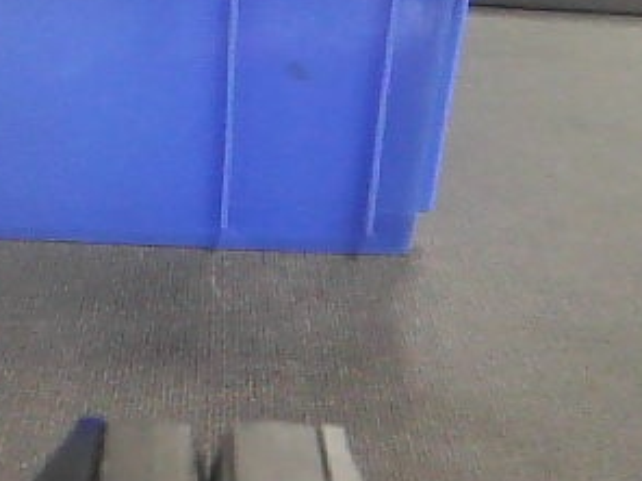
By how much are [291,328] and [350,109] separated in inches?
4.17

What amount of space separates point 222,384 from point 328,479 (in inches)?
11.76

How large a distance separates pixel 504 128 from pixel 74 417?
1.443 ft

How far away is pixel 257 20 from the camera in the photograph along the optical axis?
1.515ft

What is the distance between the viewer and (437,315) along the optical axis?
467 mm

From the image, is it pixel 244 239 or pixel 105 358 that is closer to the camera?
pixel 105 358

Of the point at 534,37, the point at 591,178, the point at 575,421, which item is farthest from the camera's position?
the point at 534,37

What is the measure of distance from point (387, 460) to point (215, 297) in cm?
12.9

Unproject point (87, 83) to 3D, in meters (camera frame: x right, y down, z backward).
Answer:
(-0.102, -0.069, -0.464)

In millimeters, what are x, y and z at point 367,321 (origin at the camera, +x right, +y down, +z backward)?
(19, 34, -454)

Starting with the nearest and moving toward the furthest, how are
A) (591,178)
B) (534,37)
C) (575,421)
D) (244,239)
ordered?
(575,421)
(244,239)
(591,178)
(534,37)

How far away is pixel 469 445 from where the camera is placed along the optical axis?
37.7cm

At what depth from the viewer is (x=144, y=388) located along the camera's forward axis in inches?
15.32

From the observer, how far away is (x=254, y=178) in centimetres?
49.5

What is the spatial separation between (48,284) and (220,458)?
365 mm

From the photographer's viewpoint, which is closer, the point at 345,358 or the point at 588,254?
the point at 345,358

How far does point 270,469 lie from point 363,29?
38.4cm

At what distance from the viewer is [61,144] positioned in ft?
1.56

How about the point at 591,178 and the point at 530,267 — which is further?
the point at 591,178

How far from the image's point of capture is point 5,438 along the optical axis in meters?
0.35

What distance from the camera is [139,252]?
49.4 centimetres

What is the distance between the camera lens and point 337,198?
1.649ft

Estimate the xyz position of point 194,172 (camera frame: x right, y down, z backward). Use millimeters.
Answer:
(-58, -31, -491)
